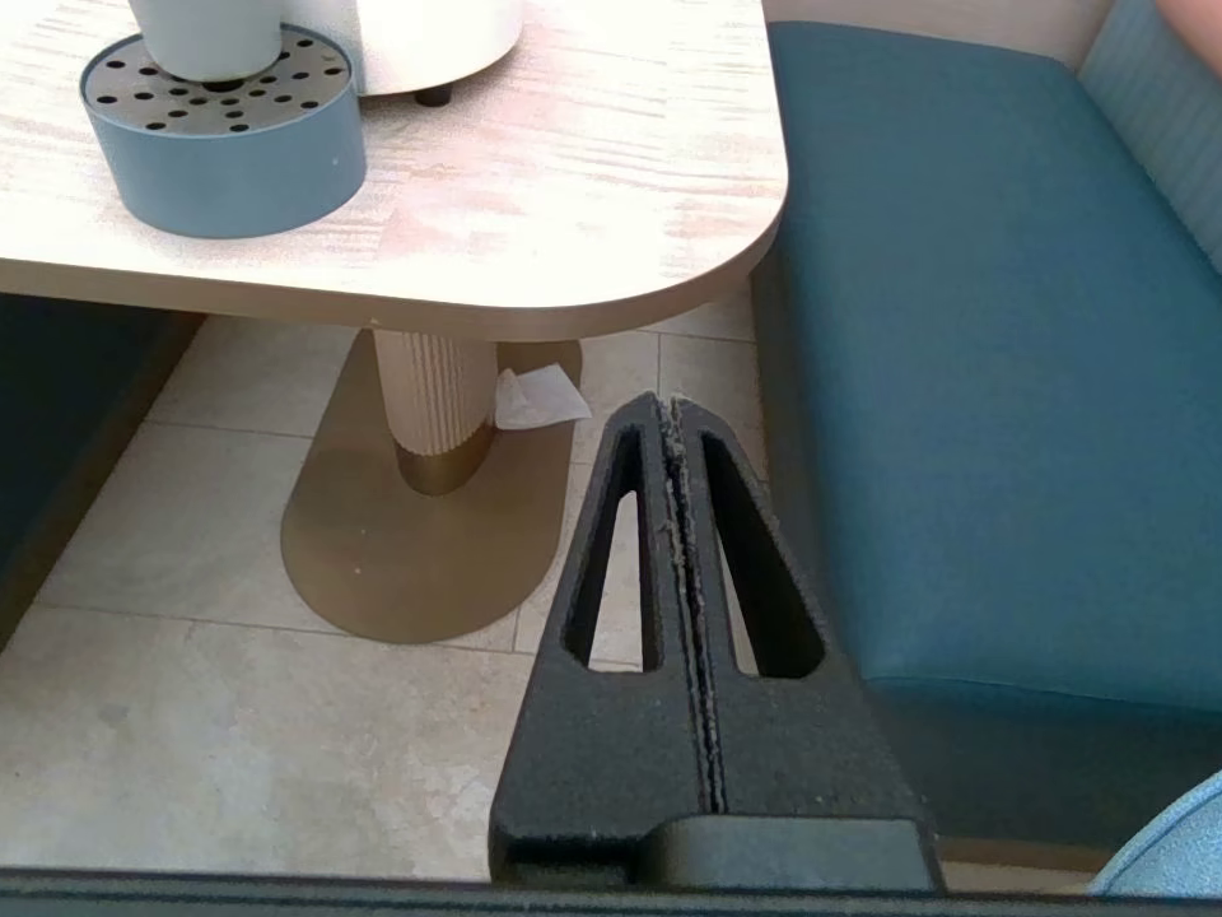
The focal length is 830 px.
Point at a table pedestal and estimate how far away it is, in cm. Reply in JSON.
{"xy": [413, 564], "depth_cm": 109.1}
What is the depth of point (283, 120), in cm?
35.7
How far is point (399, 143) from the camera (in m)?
0.441
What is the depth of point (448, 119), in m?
0.461
